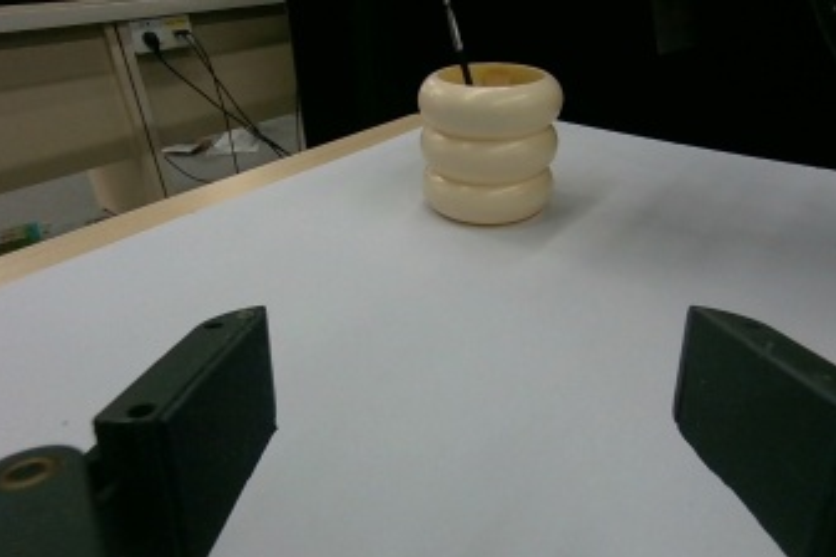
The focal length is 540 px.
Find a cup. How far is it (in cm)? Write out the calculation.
Pixel: (488, 133)
Endpoints: (421, 144), (556, 144)
Apparent size = 556 - 421 = 135 px
Physical size ≈ 9.7 cm
Distance = focal length · physical size / apparent size = 540 · 9.7 / 135 = 38.8 cm
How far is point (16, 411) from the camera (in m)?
0.250
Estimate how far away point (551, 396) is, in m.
0.260
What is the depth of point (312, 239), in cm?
39.5
